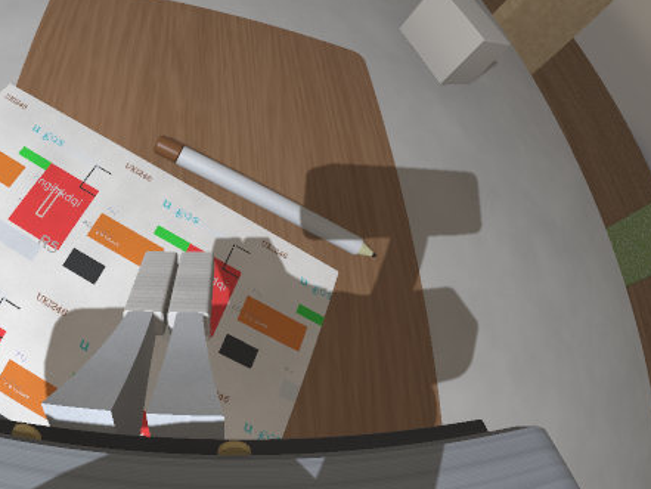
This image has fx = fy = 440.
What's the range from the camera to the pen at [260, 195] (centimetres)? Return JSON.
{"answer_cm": 22.4}

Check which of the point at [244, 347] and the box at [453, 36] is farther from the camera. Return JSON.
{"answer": "box at [453, 36]"}

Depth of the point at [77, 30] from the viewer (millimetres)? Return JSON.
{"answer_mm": 216}

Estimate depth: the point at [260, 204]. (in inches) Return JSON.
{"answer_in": 8.9}

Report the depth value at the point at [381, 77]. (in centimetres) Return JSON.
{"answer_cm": 34.6}

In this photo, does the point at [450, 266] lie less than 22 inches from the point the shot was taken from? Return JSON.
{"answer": true}

